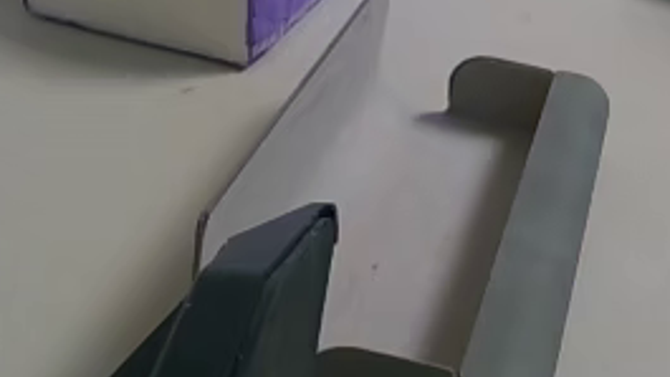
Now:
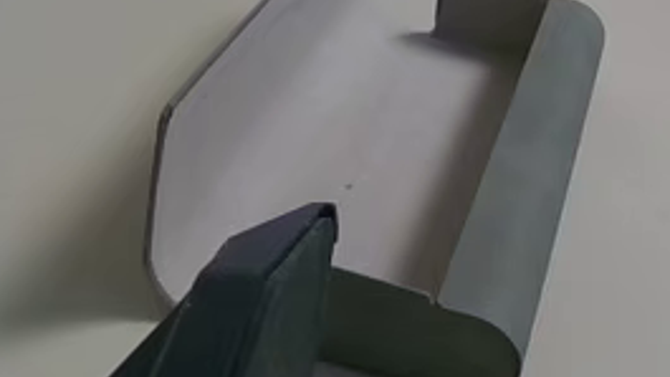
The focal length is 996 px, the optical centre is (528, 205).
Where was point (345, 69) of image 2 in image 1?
[365, 153]
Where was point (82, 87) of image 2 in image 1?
[122, 187]
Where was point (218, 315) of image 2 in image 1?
on the gripper
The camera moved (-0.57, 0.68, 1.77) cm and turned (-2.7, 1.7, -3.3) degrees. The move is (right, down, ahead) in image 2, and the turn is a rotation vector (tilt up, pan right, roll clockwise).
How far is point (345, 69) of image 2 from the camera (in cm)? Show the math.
Match in image 1: (365, 153)
Lens distortion: small
Corrected for the turn = (365, 153) rotated by (2.7, -1.7, 3.3) degrees = (338, 95)
Disparity in y = 95 - 69 = 26 px
Pixels from centre = 95 - 205 = -110 px
Depth = (focal length * move down - pixels from centre * move ahead) / disparity = (996 * 0.68 - (-110) * 1.77) / 26 = (677.28 - (-194.7)) / 26 = 871.98 / 26 = 33.5 cm
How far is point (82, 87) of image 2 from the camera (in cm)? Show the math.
Match in image 1: (122, 187)
Lens distortion: small
Corrected for the turn = (122, 187) rotated by (2.7, -1.7, 3.3) degrees = (89, 115)
Disparity in y = 115 - 87 = 28 px
Pixels from centre = 115 - 205 = -90 px
Depth = (focal length * move down - pixels from centre * move ahead) / disparity = (996 * 0.68 - (-90) * 1.77) / 28 = (677.28 - (-159.3)) / 28 = 836.58 / 28 = 29.9 cm
